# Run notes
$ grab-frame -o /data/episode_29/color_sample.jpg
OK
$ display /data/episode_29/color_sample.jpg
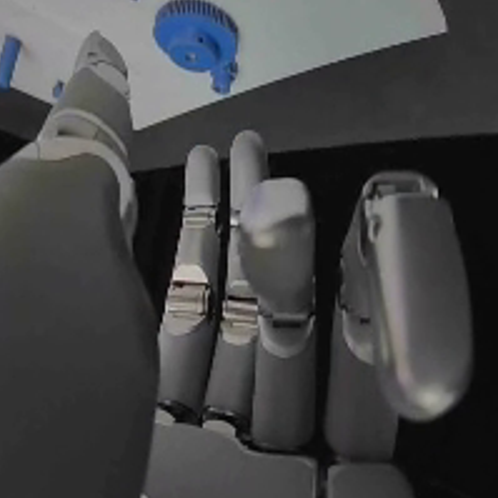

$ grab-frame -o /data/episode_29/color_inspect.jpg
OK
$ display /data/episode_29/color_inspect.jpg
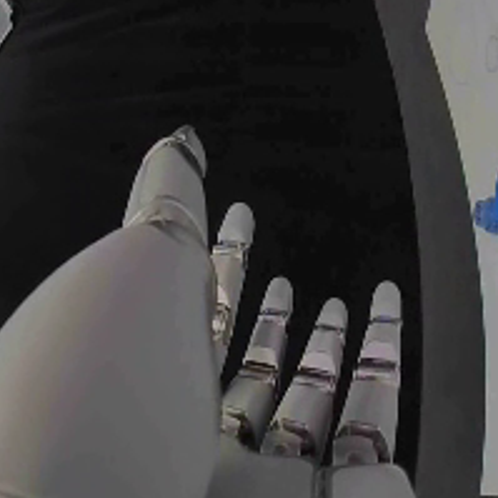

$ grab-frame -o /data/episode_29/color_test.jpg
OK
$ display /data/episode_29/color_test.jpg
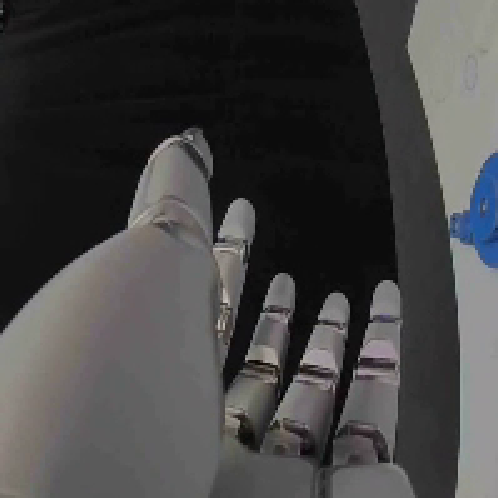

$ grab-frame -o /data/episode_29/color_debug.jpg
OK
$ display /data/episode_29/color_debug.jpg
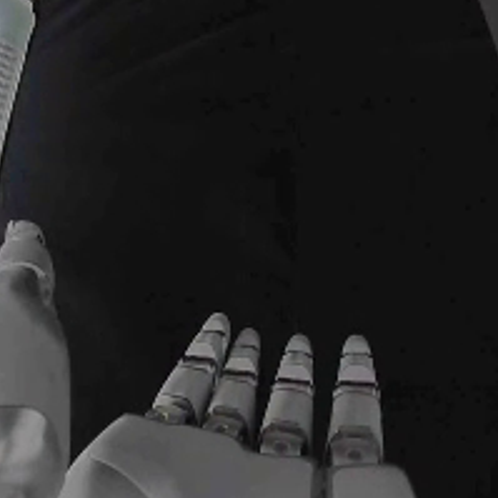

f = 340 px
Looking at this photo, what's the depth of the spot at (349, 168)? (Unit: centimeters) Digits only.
58.5

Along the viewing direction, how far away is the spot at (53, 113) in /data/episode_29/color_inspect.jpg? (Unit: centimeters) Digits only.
85.1

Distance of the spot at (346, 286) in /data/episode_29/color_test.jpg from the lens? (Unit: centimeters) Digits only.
62.3

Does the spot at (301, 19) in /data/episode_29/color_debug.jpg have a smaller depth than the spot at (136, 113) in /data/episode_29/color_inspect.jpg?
yep

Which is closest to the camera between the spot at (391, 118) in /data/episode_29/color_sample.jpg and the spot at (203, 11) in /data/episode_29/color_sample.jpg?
spot at (203, 11) in /data/episode_29/color_sample.jpg

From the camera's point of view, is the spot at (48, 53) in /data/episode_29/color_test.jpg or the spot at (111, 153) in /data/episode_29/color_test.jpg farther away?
spot at (48, 53) in /data/episode_29/color_test.jpg

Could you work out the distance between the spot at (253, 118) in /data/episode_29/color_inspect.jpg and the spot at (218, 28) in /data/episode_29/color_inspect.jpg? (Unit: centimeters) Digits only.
29.3

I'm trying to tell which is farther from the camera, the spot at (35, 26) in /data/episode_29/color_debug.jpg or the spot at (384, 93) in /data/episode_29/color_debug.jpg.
spot at (35, 26) in /data/episode_29/color_debug.jpg

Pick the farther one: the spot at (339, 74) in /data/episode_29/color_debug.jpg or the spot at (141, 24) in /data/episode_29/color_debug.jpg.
spot at (141, 24) in /data/episode_29/color_debug.jpg

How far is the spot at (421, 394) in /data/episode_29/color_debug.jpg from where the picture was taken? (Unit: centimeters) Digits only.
48.8

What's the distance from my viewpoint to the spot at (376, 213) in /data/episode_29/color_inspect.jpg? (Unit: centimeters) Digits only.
64.7

